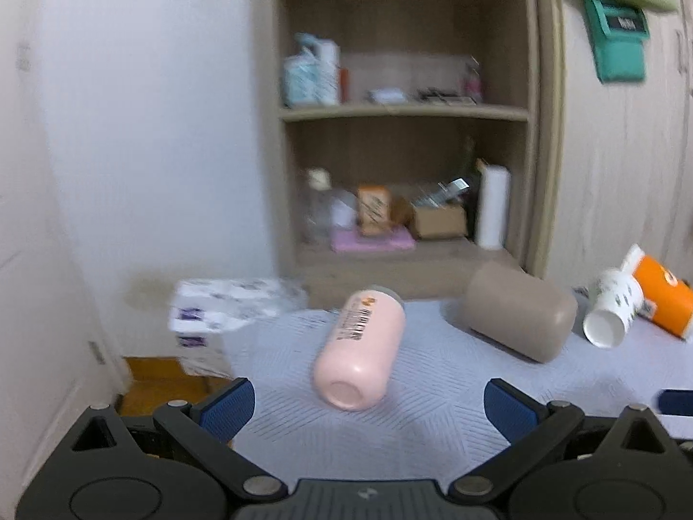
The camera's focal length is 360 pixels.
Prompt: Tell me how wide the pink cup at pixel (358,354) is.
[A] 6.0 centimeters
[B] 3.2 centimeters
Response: [A]

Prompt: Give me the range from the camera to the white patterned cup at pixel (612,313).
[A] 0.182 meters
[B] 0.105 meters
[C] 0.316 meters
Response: [C]

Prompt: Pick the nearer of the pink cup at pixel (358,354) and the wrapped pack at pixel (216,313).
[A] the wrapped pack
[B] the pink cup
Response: [B]

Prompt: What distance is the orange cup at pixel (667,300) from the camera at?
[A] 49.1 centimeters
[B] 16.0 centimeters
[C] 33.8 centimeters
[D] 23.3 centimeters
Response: [C]

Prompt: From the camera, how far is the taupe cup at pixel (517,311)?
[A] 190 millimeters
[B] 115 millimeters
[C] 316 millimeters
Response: [C]

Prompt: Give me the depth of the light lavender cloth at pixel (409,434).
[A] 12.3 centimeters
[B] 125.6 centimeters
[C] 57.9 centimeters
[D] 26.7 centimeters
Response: [D]

